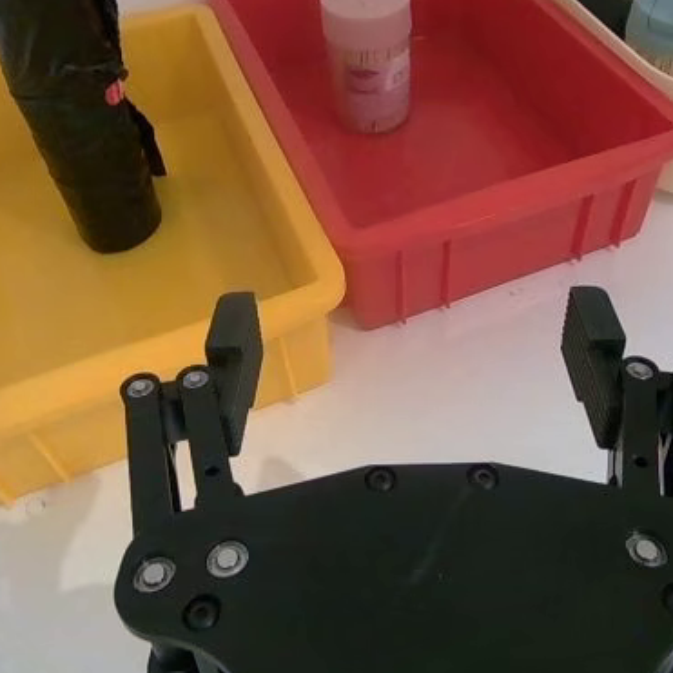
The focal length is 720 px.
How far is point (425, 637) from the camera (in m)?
0.093
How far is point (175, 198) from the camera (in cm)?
41.1
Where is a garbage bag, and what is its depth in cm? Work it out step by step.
Location: (49, 9)
Opposite edges: (13, 96), (122, 58)
Size in the image = √((122 − 13)² + (96 − 58)²) = 115 px
Actual size ≈ 4.9 cm
Depth = focal length × actual size ÷ size in the image = 720 × 4.9 ÷ 115 = 30.7 cm
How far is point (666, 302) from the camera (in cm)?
35.3
